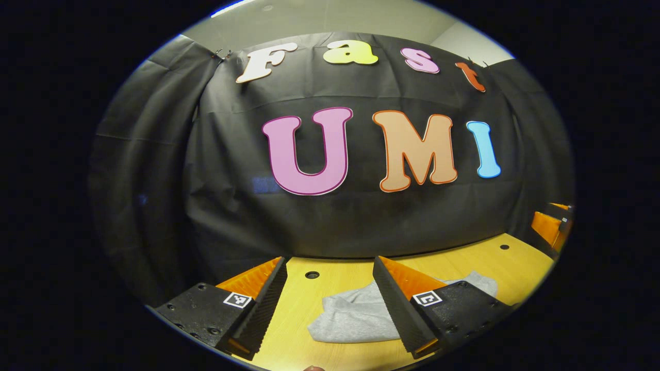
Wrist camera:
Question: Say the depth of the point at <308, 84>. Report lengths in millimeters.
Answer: I'd say 420 mm.

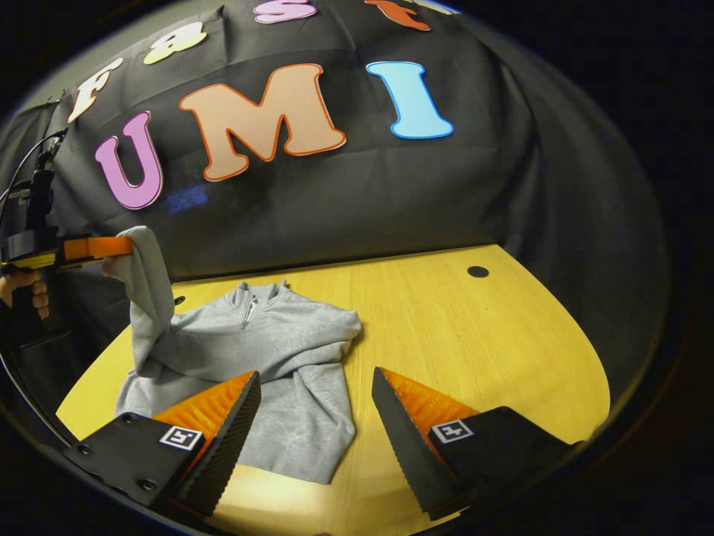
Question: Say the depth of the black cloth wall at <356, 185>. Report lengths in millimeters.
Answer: I'd say 570 mm.

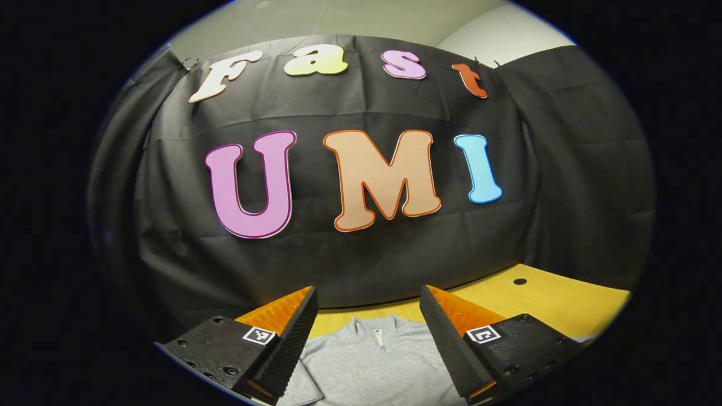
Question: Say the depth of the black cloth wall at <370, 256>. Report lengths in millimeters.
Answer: I'd say 561 mm.

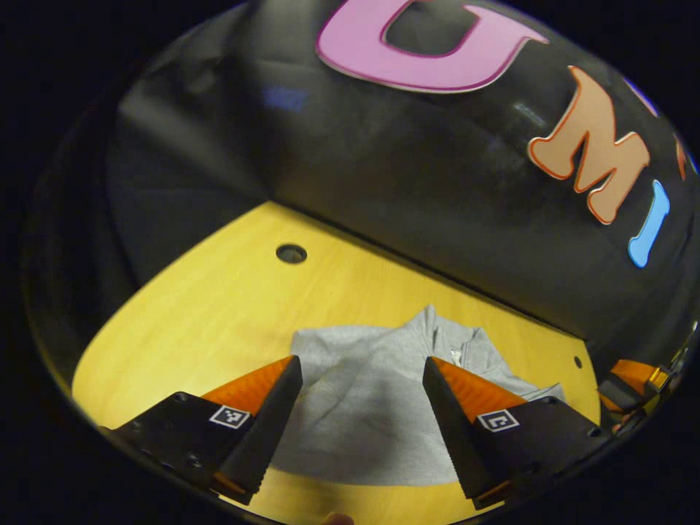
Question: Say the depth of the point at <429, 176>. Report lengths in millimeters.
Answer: I'd say 288 mm.

